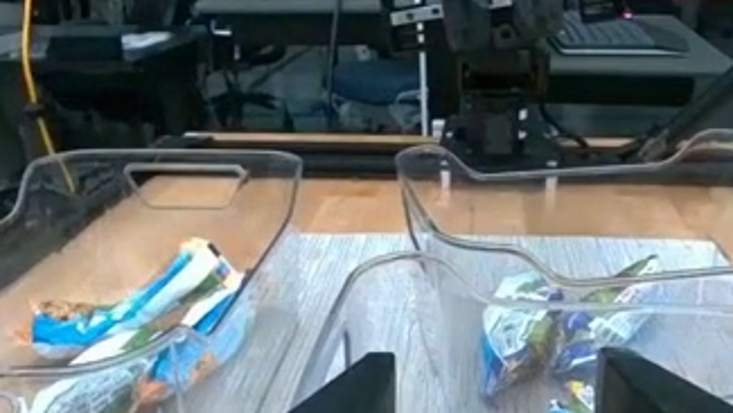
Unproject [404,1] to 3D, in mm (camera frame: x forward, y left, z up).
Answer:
(576, -31, 158)

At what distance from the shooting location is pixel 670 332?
0.396 m

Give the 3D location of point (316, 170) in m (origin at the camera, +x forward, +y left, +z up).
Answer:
(0.784, 0.051, 0.037)

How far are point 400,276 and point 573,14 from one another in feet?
0.836

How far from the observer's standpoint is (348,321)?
0.479 metres

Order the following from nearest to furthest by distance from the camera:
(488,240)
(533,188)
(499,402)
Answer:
(499,402)
(488,240)
(533,188)

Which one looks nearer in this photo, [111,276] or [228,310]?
[228,310]

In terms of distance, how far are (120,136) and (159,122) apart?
0.379 feet

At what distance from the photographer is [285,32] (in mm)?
1080

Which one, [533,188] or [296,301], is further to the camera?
[533,188]

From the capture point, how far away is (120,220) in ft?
2.215

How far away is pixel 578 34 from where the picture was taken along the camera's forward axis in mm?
1125

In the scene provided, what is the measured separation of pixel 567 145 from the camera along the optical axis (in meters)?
0.785

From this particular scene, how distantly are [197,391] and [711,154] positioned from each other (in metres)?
0.575

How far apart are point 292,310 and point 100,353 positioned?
5.06 inches

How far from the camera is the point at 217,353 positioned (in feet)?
1.429

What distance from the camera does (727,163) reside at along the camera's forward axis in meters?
0.721

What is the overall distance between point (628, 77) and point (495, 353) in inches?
27.94

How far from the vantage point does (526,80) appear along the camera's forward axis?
0.704 m

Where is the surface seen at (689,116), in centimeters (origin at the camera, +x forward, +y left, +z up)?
(71.4, -32.4, 9.1)

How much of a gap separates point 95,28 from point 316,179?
5.529ft

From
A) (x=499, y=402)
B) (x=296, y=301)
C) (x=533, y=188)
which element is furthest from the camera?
(x=533, y=188)

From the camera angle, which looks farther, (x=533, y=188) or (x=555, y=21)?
(x=533, y=188)
